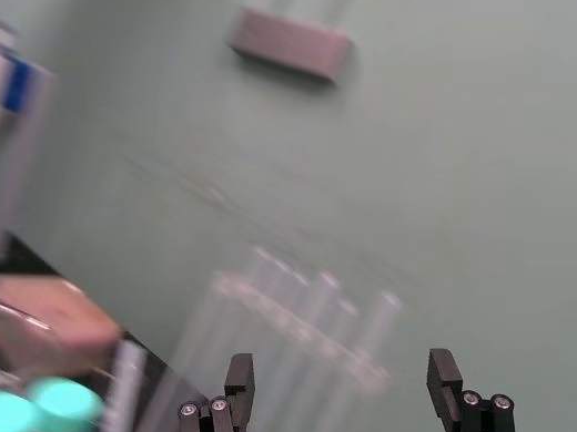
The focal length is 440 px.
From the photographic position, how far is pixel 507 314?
62.5 centimetres

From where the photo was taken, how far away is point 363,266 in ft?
2.436

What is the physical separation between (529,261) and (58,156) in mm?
1121

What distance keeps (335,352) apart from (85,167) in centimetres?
97.4

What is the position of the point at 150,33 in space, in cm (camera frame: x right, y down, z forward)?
(-33.5, -44.5, 107.8)

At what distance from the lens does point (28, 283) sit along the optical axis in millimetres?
499

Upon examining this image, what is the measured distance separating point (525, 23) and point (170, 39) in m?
0.762

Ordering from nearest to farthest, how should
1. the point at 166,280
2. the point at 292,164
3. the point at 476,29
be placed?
the point at 476,29
the point at 292,164
the point at 166,280

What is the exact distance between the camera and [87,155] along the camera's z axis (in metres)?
1.115

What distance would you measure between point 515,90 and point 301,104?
1.248ft

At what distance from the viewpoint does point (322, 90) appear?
32.76 inches

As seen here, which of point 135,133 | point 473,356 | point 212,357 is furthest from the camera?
point 135,133

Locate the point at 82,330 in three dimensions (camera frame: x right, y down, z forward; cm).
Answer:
(-21.1, 11.8, 46.1)

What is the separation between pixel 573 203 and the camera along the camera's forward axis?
1.995 ft

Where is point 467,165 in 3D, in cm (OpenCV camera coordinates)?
(28.9, -8.1, 68.6)

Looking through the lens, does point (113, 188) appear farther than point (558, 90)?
Yes

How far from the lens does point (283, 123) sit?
86.1 centimetres

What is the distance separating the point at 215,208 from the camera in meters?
0.906

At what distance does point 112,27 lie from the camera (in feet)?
3.762

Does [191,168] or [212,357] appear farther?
[191,168]

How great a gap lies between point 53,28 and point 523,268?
4.412 ft

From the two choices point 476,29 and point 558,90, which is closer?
point 558,90

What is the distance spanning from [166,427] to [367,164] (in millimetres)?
527
